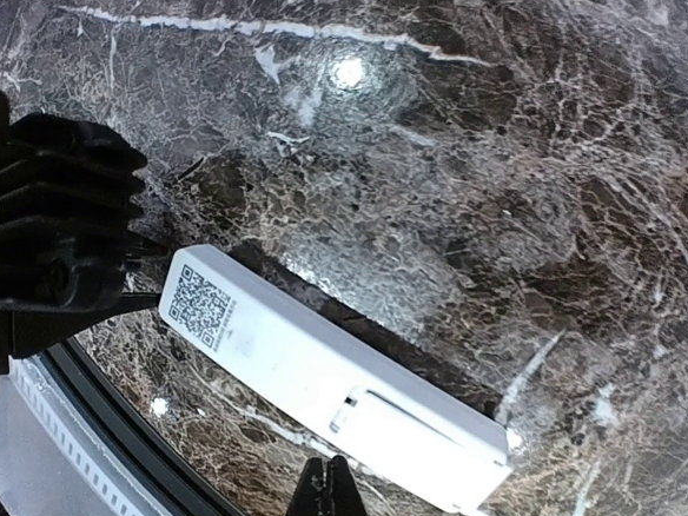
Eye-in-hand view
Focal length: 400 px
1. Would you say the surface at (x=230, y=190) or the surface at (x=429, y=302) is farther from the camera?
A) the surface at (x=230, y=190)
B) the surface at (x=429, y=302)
A
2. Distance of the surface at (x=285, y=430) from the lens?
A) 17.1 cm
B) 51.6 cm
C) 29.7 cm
A
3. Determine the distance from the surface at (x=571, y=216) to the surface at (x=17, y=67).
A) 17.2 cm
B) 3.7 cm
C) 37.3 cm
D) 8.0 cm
C
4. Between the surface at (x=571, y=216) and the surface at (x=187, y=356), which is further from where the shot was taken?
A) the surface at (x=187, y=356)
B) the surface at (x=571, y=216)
A
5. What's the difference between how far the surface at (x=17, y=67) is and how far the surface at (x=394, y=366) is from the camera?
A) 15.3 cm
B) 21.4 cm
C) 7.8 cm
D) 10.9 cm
C
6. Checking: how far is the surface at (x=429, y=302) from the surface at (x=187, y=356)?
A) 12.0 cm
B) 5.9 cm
A
